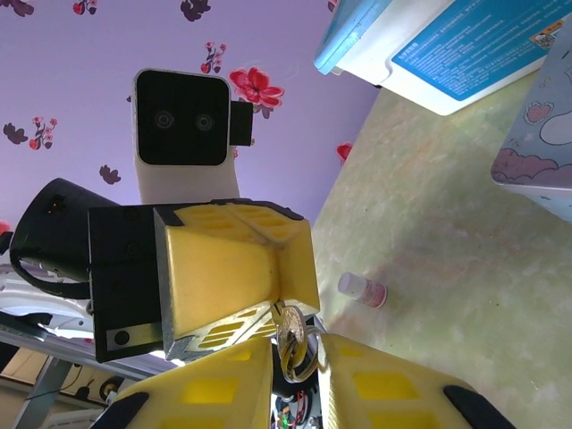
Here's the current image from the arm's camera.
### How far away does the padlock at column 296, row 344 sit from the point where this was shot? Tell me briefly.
Roughly 87 mm from the viewpoint.

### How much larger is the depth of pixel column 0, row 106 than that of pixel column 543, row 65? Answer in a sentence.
That's about 420 mm.

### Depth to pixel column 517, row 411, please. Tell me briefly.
225 mm, roughly.

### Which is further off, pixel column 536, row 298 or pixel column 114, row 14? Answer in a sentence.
I'd go with pixel column 114, row 14.

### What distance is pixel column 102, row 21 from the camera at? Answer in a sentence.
It's 656 mm away.

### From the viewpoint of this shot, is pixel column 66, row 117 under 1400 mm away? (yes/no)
yes

